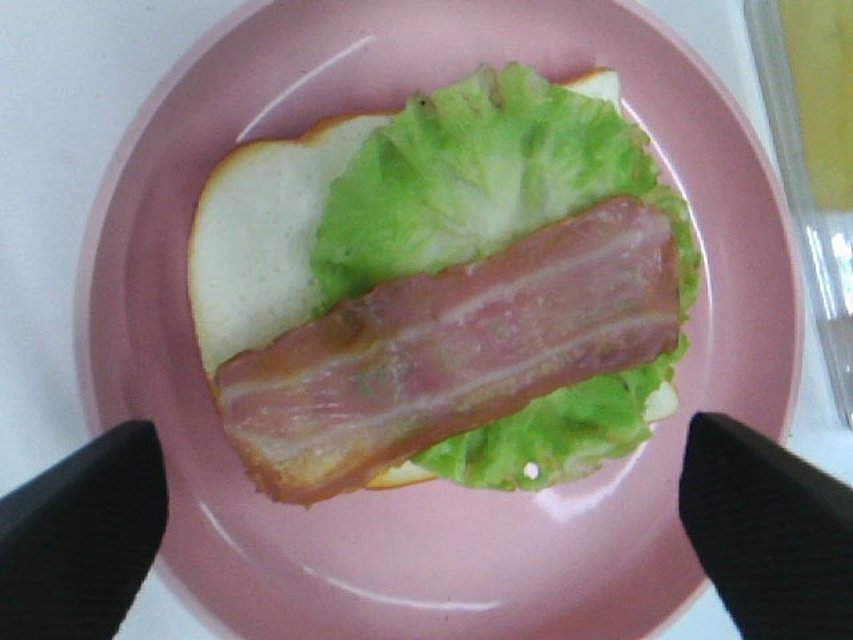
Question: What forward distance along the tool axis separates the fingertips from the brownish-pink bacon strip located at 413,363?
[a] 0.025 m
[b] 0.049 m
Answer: b

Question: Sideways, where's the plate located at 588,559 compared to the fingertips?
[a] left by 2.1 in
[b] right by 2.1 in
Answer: b

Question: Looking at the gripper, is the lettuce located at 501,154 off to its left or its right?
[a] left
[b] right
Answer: b

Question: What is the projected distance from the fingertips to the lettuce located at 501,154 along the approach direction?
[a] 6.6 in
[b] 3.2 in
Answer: b

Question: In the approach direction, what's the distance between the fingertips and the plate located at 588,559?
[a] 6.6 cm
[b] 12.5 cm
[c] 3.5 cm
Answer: a

